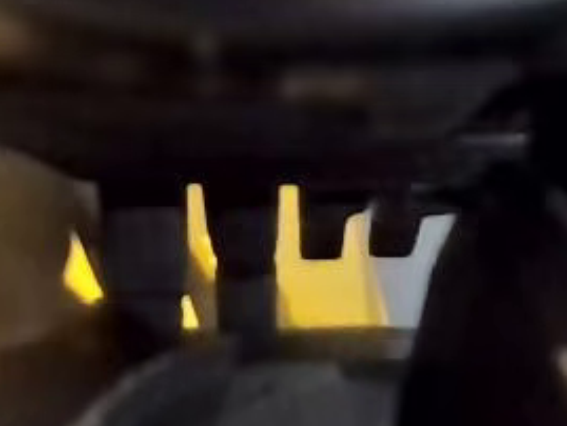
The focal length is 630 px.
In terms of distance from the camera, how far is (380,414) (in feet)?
0.386

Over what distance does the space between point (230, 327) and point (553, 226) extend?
0.072m

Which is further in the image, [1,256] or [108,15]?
[1,256]

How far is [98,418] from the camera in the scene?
3.14 inches

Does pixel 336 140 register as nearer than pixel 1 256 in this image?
Yes

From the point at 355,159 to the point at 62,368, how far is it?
5.2 centimetres

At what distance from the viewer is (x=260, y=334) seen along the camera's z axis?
11.2 cm

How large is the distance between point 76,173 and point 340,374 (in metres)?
0.061

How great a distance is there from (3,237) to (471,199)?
0.230 feet

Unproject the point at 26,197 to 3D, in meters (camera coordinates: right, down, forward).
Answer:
(-0.042, -0.002, 0.103)

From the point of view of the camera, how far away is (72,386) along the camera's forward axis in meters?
0.085

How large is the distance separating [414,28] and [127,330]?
69 mm

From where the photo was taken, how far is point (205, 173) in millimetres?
78

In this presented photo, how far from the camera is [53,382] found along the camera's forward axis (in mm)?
86

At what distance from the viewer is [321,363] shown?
0.371 ft

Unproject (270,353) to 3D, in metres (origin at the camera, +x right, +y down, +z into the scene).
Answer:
(-0.002, 0.025, 0.110)

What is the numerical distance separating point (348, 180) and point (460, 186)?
0.57 inches

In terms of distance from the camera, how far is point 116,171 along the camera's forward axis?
0.077 meters

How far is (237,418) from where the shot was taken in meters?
0.103

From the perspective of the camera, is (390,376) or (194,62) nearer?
(194,62)

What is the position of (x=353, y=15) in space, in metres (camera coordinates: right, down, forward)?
(0.005, -0.014, 0.048)
